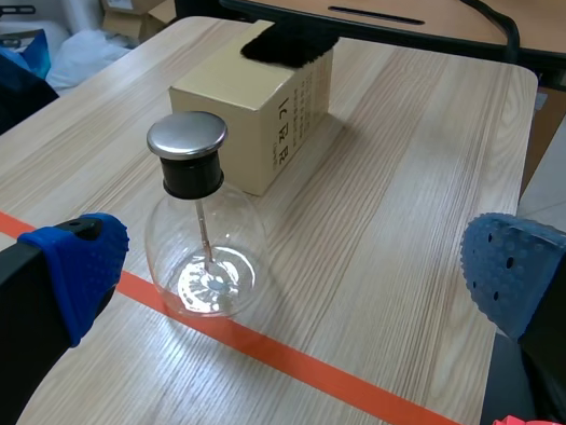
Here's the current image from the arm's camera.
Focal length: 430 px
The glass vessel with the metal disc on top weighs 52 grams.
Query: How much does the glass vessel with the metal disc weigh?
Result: 52 grams
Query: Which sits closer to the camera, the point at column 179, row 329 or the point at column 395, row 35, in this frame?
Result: point at column 179, row 329
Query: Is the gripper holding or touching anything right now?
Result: No, nothing.
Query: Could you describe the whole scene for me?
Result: A light wood-grain table with a red-orange stripe across it holds a clear glass vessel topped with a black stopper and a shiny metal disc. Behind the vessel is a tan box with dark writing on its side and something black and furry on top. Two blue textured gripper fingers reach in from the left and right, and some boxes and bags sit in the background.
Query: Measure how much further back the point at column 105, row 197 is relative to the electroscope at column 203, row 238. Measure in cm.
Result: 14.7
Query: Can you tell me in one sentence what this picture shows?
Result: A glass flask-like device with a black stopper and a silver metal disc on top stands on a light wood-grain table beside a cardboard box, with blue gripper fingers at either side.
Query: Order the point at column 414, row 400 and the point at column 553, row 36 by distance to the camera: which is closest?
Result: point at column 414, row 400
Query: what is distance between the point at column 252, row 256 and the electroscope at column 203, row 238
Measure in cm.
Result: 4.6
